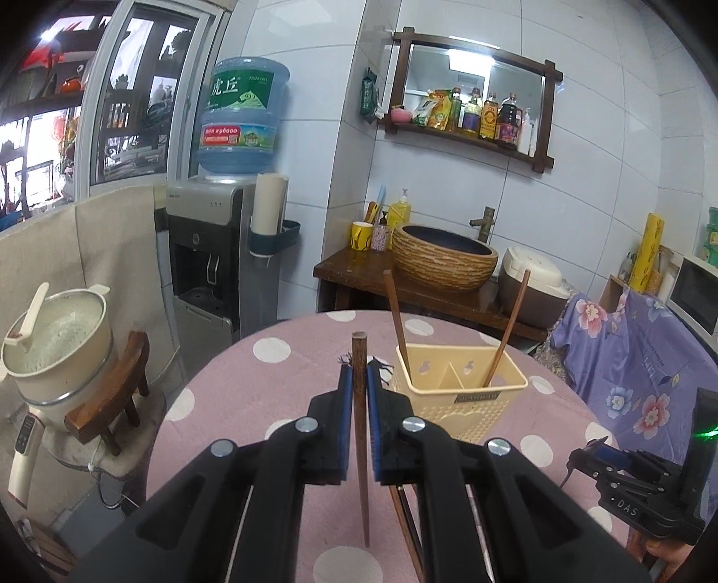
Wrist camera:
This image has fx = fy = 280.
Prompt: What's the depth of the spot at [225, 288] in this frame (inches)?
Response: 30.1 inches

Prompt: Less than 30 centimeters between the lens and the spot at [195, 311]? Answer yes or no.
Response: no

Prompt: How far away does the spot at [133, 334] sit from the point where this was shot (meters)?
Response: 0.382 meters

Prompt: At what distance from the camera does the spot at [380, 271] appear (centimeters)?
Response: 91.9 centimeters

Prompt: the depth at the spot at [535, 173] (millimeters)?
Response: 910 millimeters

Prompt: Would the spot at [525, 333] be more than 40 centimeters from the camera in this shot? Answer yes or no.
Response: yes

